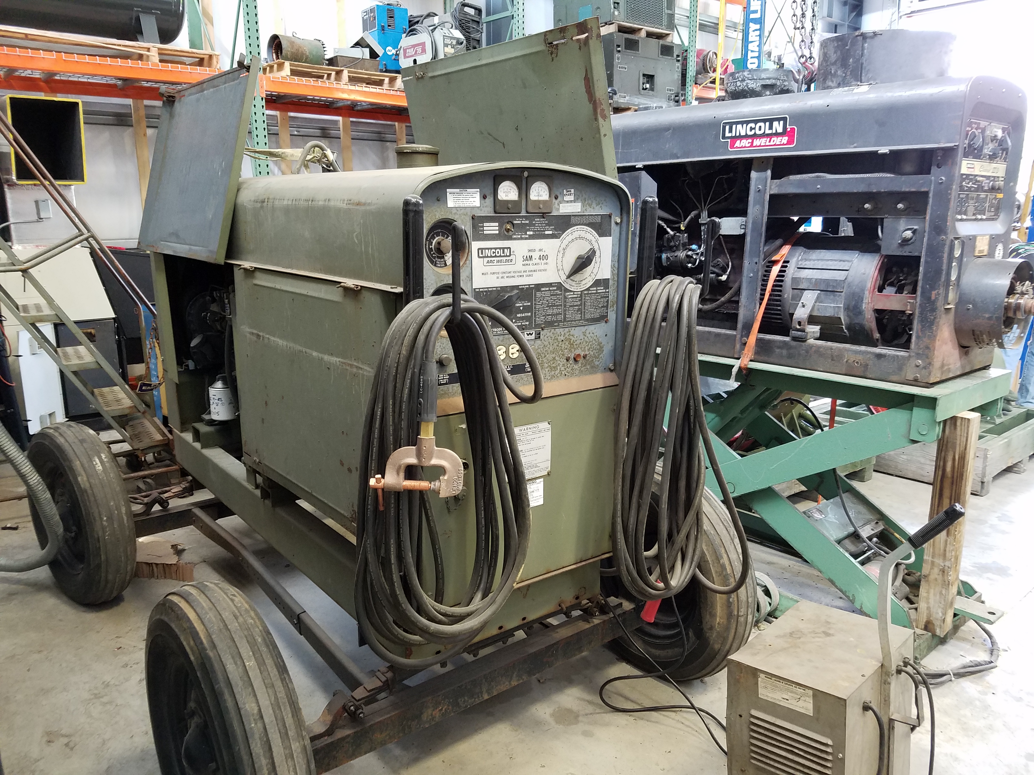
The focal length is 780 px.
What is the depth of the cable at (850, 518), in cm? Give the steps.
Opposite edges: (833, 469), (888, 555)
Real span ≈ 39.3 cm
Span in pixels = √((888 - 833)² + (555 - 469)²) = 102 px
Depth = focal length × real span / span in pixels = 780 × 39.3 / 102 = 300.5 cm
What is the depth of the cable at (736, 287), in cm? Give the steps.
Opposite edges: (702, 311), (784, 240)
Real span ≈ 44.4 cm
Span in pixels = √((784 - 702)² + (311 - 240)²) = 108 px
Depth = focal length × real span / span in pixels = 780 × 44.4 / 108 = 320.7 cm
